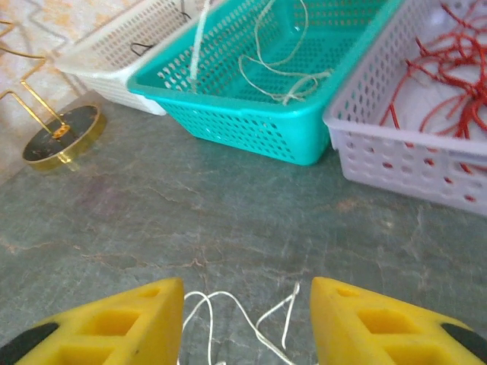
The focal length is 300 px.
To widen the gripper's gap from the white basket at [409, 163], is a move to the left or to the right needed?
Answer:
Left.
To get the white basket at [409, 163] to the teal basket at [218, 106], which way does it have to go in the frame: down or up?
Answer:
Up.
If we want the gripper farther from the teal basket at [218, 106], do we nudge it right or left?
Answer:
Right.
